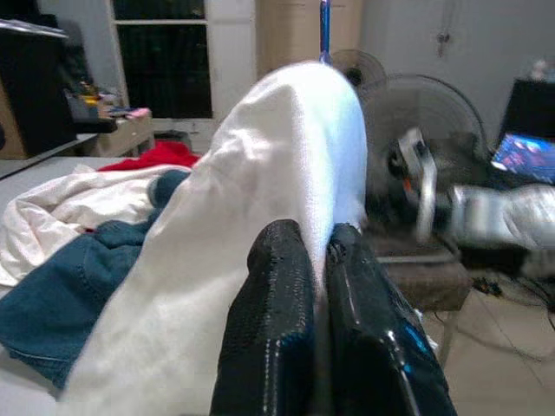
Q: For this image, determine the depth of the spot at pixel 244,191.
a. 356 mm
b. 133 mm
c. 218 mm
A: b
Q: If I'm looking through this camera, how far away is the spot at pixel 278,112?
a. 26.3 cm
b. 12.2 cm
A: b
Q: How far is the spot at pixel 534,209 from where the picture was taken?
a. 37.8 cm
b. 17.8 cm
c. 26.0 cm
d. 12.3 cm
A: a
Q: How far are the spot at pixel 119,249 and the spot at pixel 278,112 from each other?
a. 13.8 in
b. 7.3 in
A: a
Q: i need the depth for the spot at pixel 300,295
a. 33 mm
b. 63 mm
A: b
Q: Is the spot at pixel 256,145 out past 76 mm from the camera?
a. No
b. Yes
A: b
